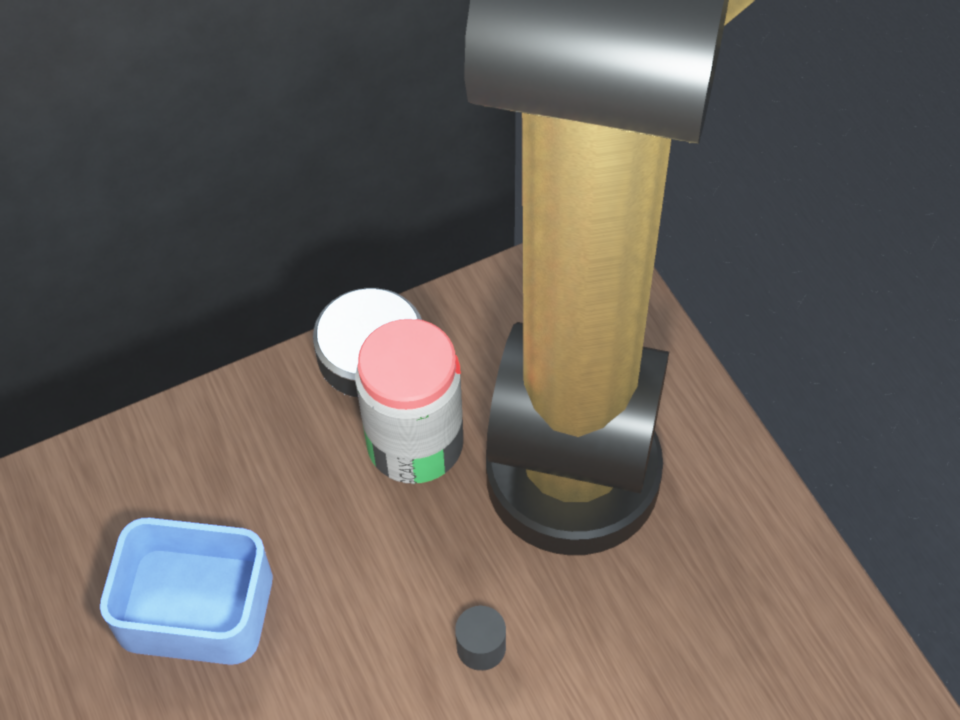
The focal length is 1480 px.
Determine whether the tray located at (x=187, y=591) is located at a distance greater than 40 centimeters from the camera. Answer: Yep
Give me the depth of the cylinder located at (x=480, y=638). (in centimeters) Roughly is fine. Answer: 100 centimeters or so.
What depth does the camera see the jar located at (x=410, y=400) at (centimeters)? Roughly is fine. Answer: It's 100 centimeters away.
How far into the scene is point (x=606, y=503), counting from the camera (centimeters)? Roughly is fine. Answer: 105 centimeters, roughly.
